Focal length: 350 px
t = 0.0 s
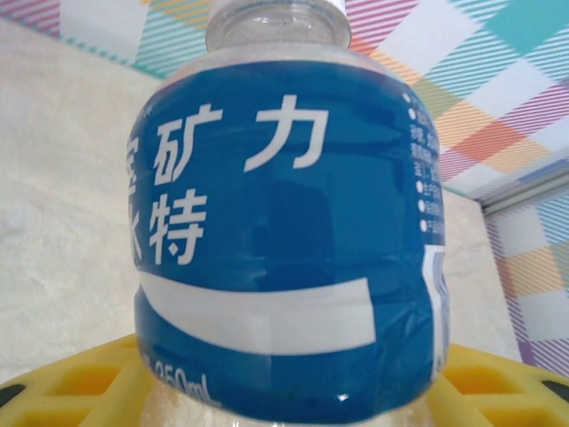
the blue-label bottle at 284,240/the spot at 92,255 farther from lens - the spot at 92,255
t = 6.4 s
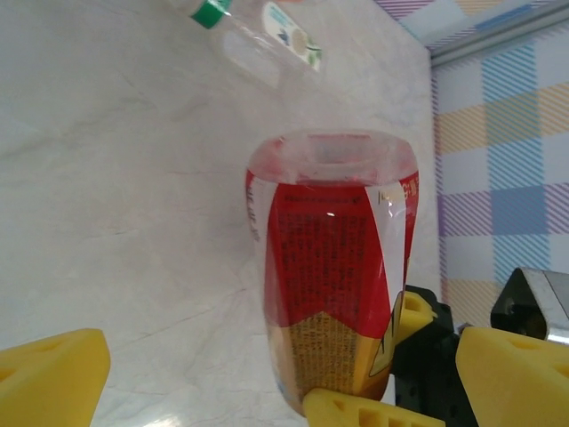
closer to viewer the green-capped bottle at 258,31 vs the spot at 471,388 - the spot at 471,388
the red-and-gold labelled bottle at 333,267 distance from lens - 5.0 inches
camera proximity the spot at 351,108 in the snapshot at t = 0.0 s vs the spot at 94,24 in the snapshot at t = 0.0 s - the spot at 351,108 in the snapshot at t = 0.0 s
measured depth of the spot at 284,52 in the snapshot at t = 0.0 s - 2.6 inches
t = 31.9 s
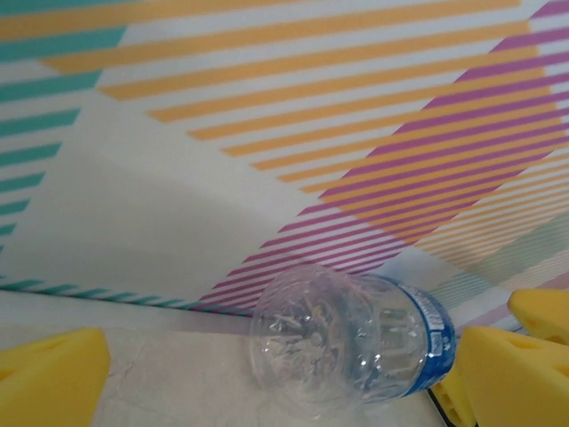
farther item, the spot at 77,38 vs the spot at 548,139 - the spot at 548,139
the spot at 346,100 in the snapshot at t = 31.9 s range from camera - 4.2 inches
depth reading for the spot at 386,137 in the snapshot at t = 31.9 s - 4.9 inches
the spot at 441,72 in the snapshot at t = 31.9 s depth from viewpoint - 4.3 inches
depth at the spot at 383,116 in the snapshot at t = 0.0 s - 2.5 inches
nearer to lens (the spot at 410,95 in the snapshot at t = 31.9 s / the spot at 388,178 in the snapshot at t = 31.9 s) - the spot at 410,95 in the snapshot at t = 31.9 s
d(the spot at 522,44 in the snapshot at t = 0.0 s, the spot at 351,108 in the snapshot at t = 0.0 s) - 20.3 inches
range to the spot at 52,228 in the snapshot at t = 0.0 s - 13.0 inches
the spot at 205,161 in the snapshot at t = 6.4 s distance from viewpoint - 12.2 inches
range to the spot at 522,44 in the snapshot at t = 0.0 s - 17.2 inches
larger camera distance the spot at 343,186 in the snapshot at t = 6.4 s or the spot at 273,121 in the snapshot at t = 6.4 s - the spot at 273,121 in the snapshot at t = 6.4 s
